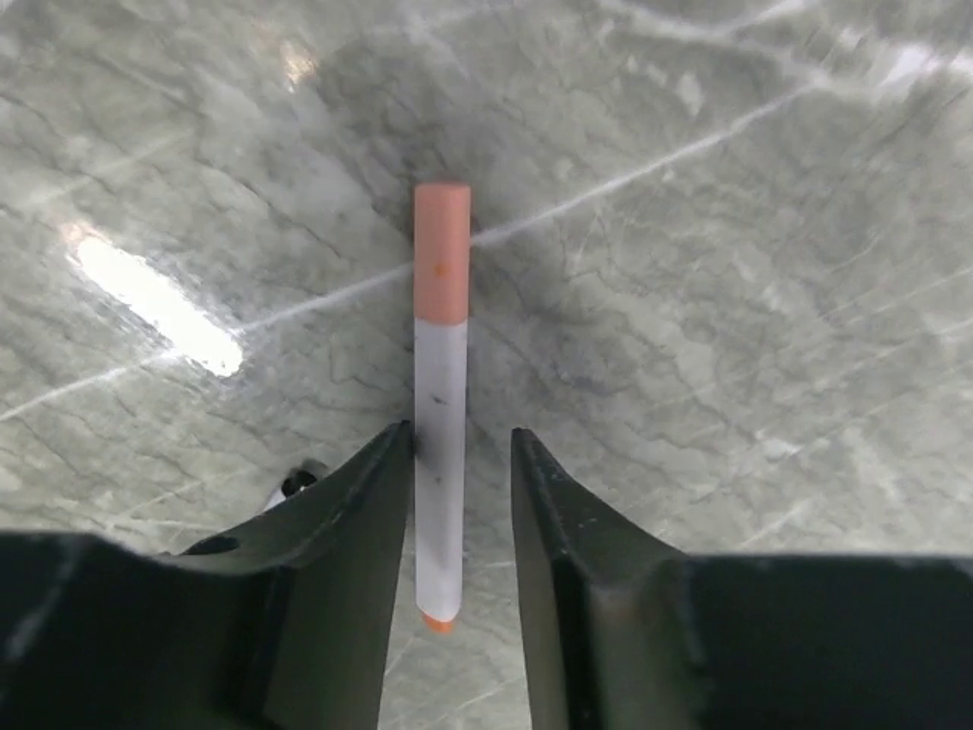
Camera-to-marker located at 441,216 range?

5.1 inches.

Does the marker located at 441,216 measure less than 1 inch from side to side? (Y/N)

Y.

